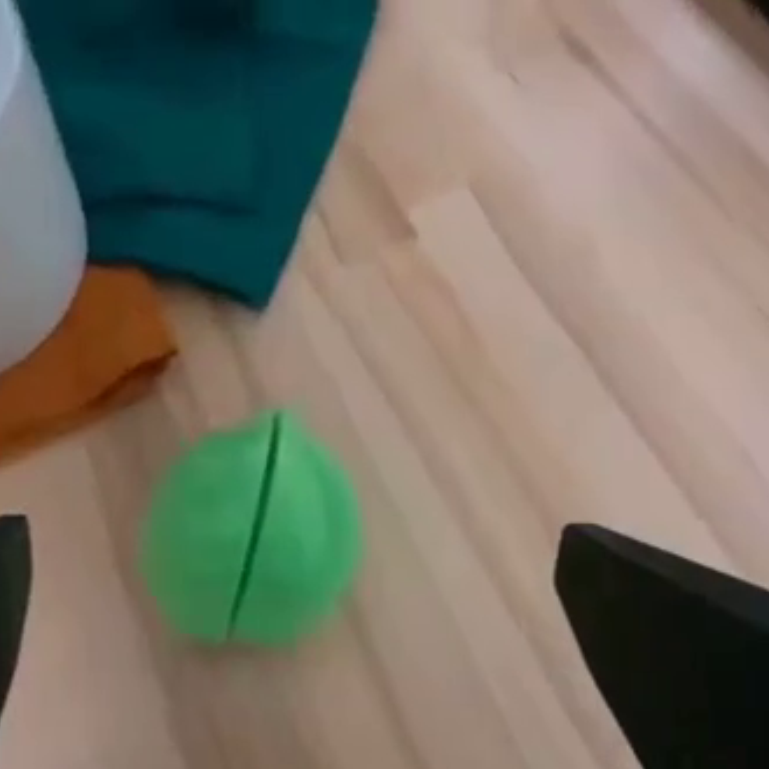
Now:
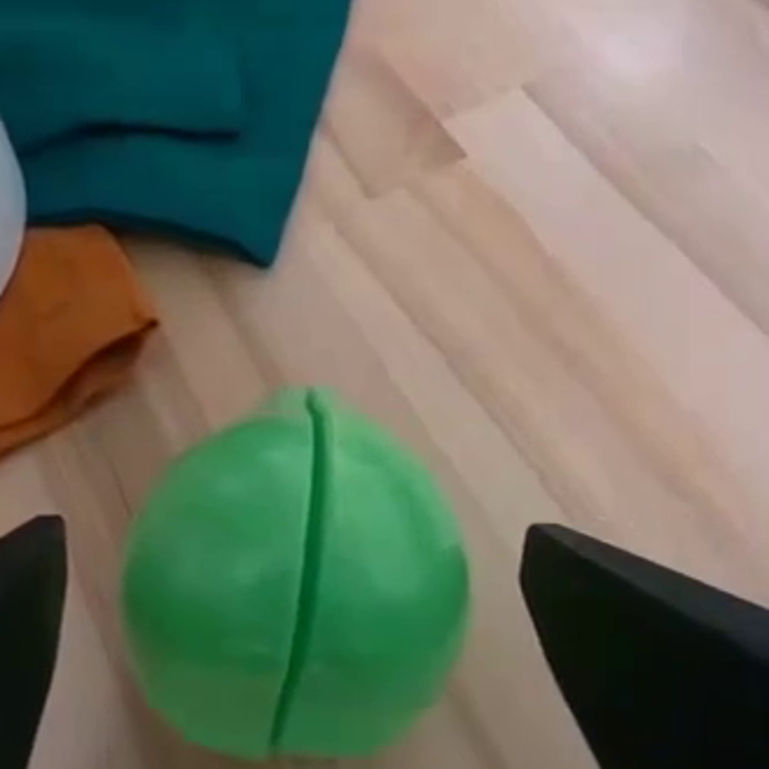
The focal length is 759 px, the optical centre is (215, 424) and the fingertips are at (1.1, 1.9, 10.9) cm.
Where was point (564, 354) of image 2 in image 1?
[467, 395]
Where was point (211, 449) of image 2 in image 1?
[207, 446]
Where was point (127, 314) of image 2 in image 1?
[155, 342]
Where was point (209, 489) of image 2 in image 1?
[203, 472]
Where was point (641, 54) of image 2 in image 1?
[559, 164]
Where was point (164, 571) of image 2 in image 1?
[167, 525]
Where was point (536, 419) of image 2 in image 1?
[440, 440]
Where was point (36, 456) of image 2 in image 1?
[81, 440]
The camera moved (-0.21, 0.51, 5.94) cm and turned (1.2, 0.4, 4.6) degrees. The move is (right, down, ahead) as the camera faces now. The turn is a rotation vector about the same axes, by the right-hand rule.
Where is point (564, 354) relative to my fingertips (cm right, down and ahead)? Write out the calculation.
Match in image 1: (467, 395)
Lens distortion: small
Without the rotation = (467, 395) rotated by (-1.2, -0.4, -4.6) degrees = (458, 391)
Shift in x = 458 - 564 = -106 px
Pixels from centre = 458 - 215 = 243 px
Depth = (focal length * move right - pixels from centre * move ahead) / shift = (759 * (-0.21) - 243 * 5.94) / (-106) = (-159.39 - 1443.42) / (-106) = -1602.81 / (-106) = 15.1 cm
Right of the camera = (x - centre x) * depth / focal length = (564 - 215) * 15.1 / 759 = 6.9 cm
Down from the camera = (y - centre y) * depth / focal length = (354 - 424) * 15.1 / 759 = -1.4 cm
From the fingertips = (right, down, depth) - fingertips = (6.9, -1.4, 15.1) - (1.1, 1.9, 10.9) = (5.8, -3.3, 4.2) cm
Would closing now pinch that exact spot? no
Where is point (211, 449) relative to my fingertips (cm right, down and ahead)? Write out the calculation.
Match in image 1: (207, 446)
Lens distortion: small
Without the rotation = (207, 446) rotated by (-1.2, -0.4, -4.6) degrees = (204, 463)
Shift in y = 463 - 449 = 14 px
Pixels from centre = 463 - 424 = 39 px
Depth = (focal length * move down - pixels from centre * move ahead) / shift = (759 * 0.51 - 39 * 5.94) / 14 = (387.09 - 231.66) / 14 = 155.43 / 14 = 11.1 cm
Right of the camera = (x - centre x) * depth / focal length = (211 - 215) * 11.1 / 759 = -0.1 cm
Down from the camera = (y - centre y) * depth / focal length = (449 - 424) * 11.1 / 759 = 0.4 cm
From the fingertips = (right, down, depth) - fingertips = (-0.1, 0.4, 11.1) - (1.1, 1.9, 10.9) = (-1.2, -1.5, 0.2) cm
Would closing now pinch that exact spot? maybe
